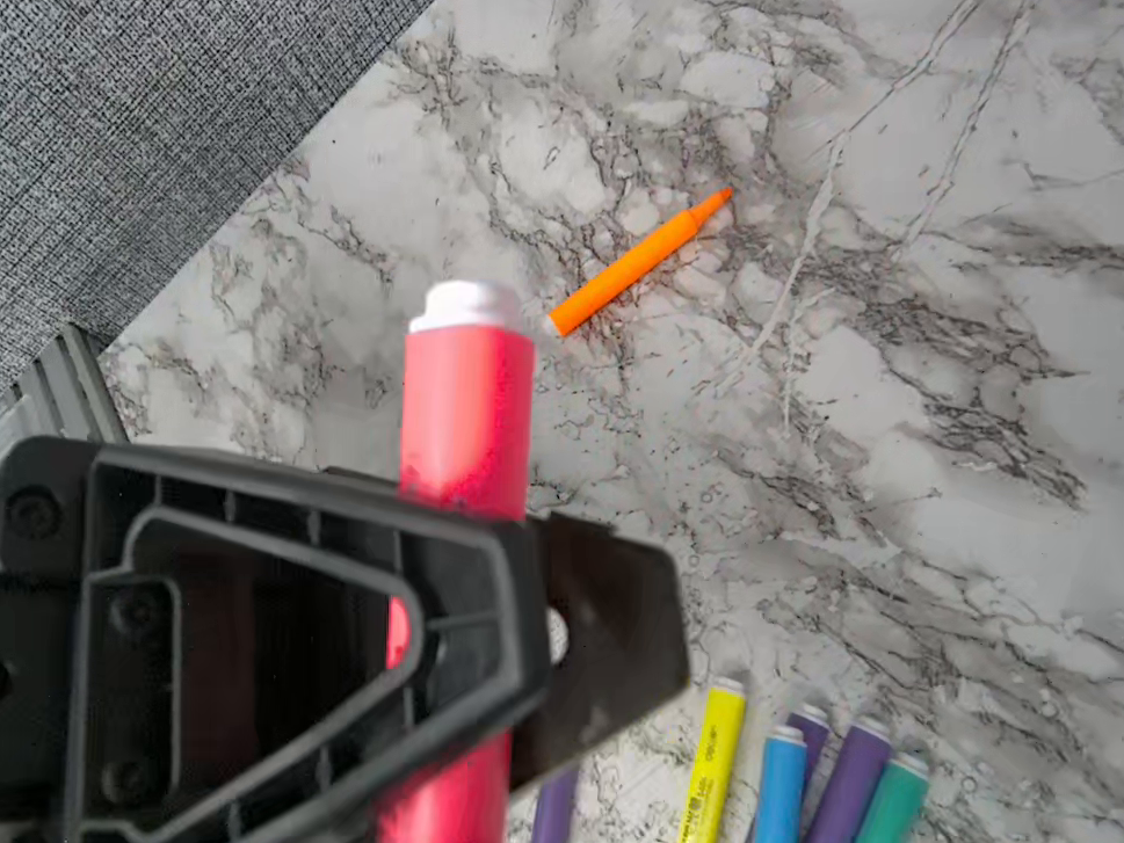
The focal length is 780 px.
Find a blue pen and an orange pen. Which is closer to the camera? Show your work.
Blue pen: at (782, 750), depth ≈ 31.2 cm
Orange pen: at (674, 234), depth ≈ 43.4 cm
Compare the depths: 31.2 < 43.4
Answer: blue pen
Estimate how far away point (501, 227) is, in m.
0.510
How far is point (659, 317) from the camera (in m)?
0.434
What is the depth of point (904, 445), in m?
0.355
